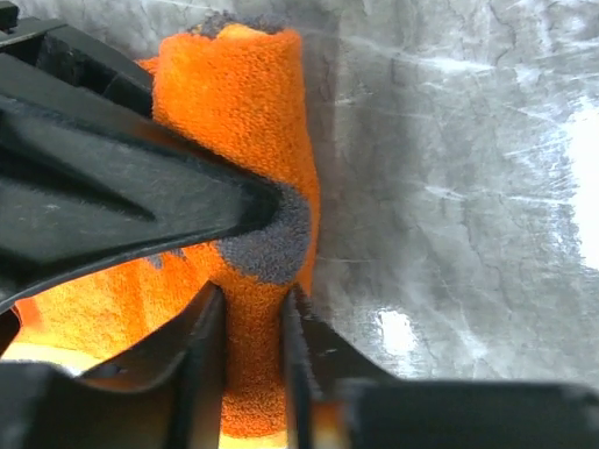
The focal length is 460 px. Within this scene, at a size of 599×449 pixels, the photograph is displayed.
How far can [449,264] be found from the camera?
146 millimetres

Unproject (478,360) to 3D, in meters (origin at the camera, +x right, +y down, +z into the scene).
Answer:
(0.059, 0.045, 0.151)

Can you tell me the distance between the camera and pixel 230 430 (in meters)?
0.135

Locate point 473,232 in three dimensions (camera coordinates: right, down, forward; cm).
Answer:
(5.3, 0.2, 14.1)

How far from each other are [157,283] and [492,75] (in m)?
0.132

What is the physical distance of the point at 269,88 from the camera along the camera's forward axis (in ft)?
0.385

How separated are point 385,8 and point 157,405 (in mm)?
122

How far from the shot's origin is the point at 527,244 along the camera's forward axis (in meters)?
0.137

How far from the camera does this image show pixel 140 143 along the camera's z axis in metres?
0.109

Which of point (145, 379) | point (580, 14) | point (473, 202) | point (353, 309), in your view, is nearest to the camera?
point (145, 379)

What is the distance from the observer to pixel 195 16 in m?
0.149

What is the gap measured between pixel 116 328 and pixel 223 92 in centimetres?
11.3

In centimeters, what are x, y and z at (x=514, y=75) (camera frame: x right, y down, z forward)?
(5.8, -4.1, 12.6)

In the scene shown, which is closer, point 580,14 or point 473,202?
point 580,14

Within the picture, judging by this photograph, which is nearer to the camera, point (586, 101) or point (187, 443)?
point (187, 443)

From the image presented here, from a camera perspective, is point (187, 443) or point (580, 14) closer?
point (187, 443)

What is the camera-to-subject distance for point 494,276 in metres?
0.143

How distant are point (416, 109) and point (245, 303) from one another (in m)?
0.076

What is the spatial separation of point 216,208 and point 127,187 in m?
0.024

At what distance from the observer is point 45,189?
0.110m

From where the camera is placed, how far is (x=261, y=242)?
12.6 cm

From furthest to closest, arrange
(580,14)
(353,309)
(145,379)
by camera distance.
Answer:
(353,309) → (580,14) → (145,379)

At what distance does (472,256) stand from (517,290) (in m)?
0.017
